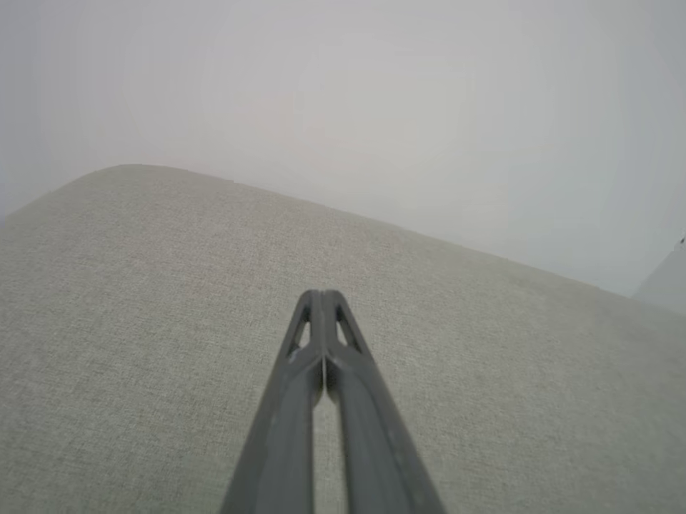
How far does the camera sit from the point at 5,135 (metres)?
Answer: about 0.63 m
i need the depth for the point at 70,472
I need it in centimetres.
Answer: about 16 cm
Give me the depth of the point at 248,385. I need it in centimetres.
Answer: about 22 cm
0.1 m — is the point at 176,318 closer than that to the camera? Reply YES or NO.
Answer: NO
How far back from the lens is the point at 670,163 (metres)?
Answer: about 0.64 m
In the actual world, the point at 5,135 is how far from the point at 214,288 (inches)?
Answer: about 28 in
